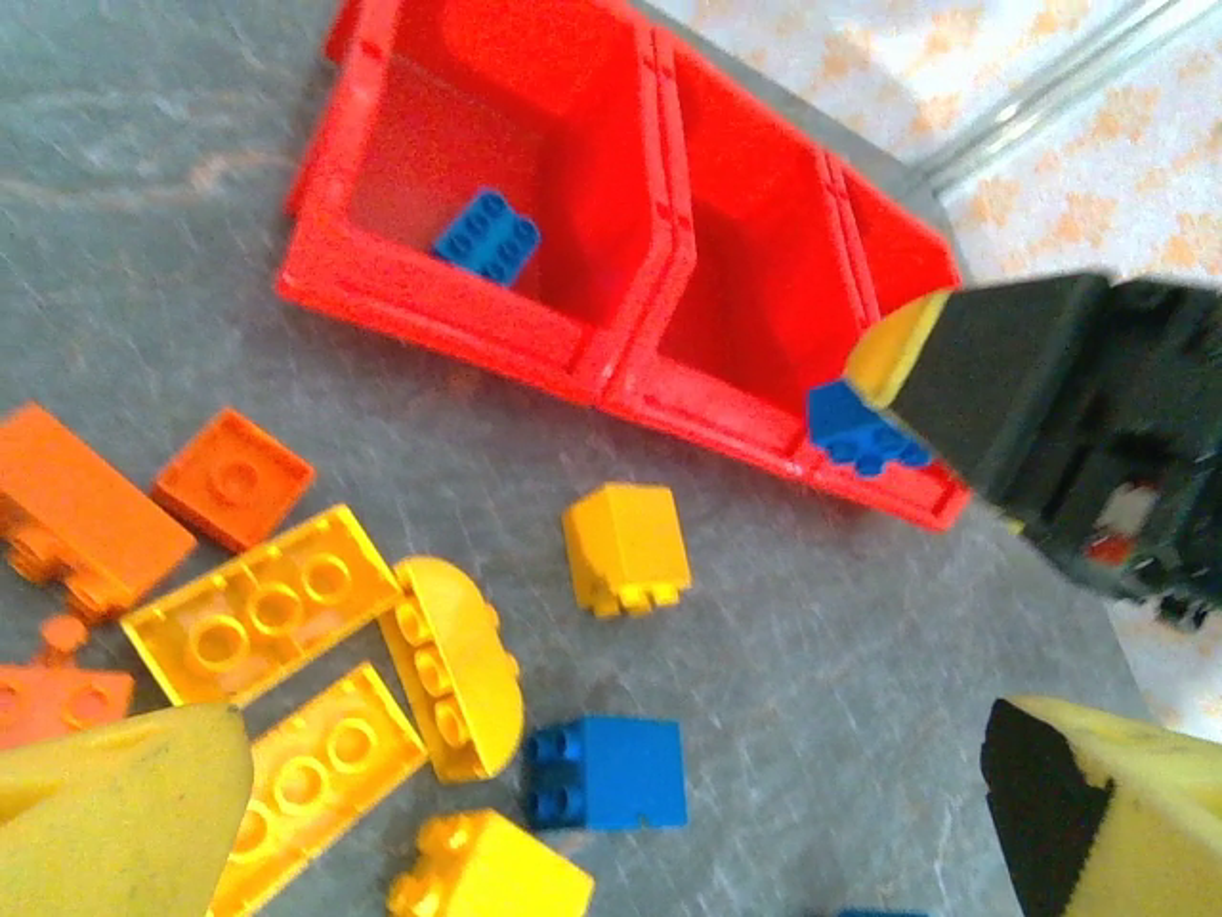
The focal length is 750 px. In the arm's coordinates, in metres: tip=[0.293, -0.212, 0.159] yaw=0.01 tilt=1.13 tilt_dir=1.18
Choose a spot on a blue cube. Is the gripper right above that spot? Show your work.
Blue cube: at (854, 434)
Where the gripper would land: (274, 822)
Offset right in the picture ≈ 0.122 m
Offset up in the picture ≈ 0.108 m
Picture right, in the arm's axes = (cos(yaw), sin(yaw)) = (cos(0.01), sin(0.01)) = (1.000, 0.010)
Picture up, in the arm's axes = (-sin(yaw), cos(yaw)) = (-0.010, 1.000)
Move = offset right × picture right + offset up × picture up = 0.122 × (1.000, 0.010) + 0.108 × (-0.010, 1.000) = (0.121, 0.109) m
Target = tip + move = (0.293, -0.212) + (0.121, 0.109) = (0.414, -0.103) m
Length of the move = √(0.121² + 0.109²) = 0.163 m
Lined up (within 0.02 m)? 0.163 ≥ 0.02, so no
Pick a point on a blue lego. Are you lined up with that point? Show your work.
Blue lego: at (600, 772)
Where the gripper would land: (274, 822)
Offset right in the picture ≈ 0.085 m
Offset up in the picture ≈ 0.016 m
Picture right, in the arm's axes = (cos(yaw), sin(yaw)) = (cos(0.01), sin(0.01)) = (1.000, 0.010)
Picture up, in the arm's axes = (-sin(yaw), cos(yaw)) = (-0.010, 1.000)
Move = offset right × picture right + offset up × picture up = 0.085 × (1.000, 0.010) + 0.016 × (-0.010, 1.000) = (0.085, 0.017) m
Target = tip + move = (0.293, -0.212) + (0.085, 0.017) = (0.378, -0.195) m
Length of the move = √(0.085² + 0.017²) = 0.087 m
Lined up (within 0.02 m)? 0.087 ≥ 0.02, so no
